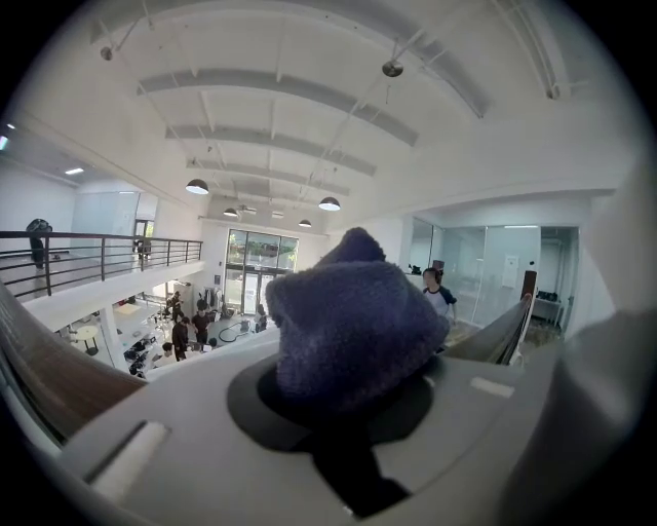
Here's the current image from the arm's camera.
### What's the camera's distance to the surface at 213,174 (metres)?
3.06

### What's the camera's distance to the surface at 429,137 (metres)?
1.59

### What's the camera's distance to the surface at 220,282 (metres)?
4.79

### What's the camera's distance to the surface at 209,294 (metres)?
4.61

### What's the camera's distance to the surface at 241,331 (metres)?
4.39

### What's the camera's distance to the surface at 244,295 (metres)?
5.29

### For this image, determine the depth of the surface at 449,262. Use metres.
2.72

